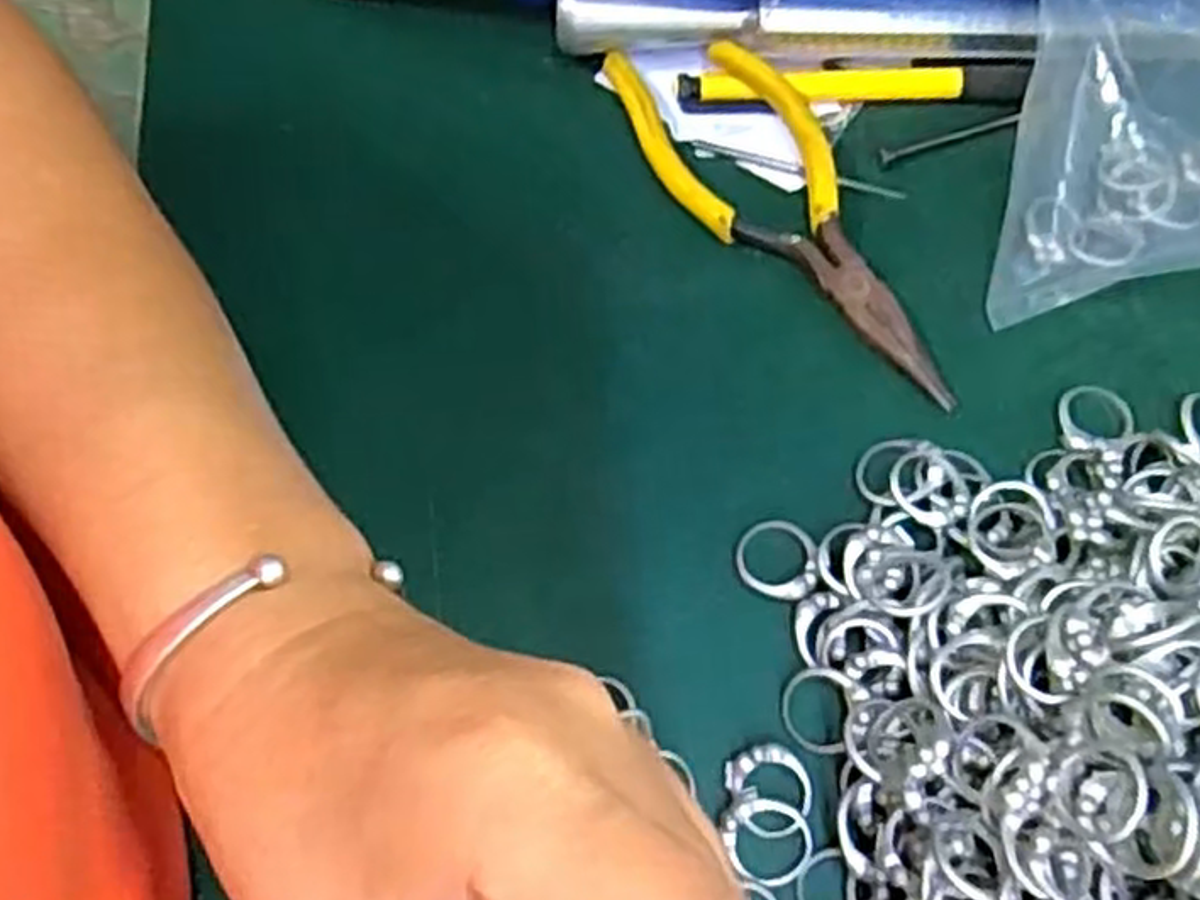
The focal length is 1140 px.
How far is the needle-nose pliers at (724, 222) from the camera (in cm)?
33.2
